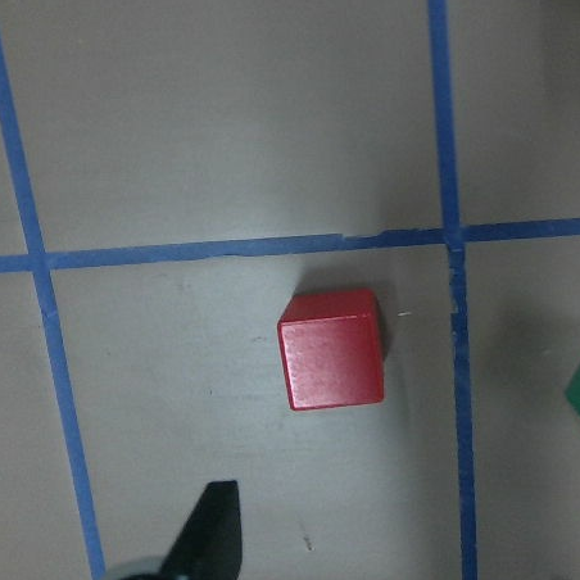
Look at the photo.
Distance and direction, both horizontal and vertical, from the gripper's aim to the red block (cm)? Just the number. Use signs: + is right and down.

(-3.1, -2.2)

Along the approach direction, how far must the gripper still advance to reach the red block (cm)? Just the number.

10.7

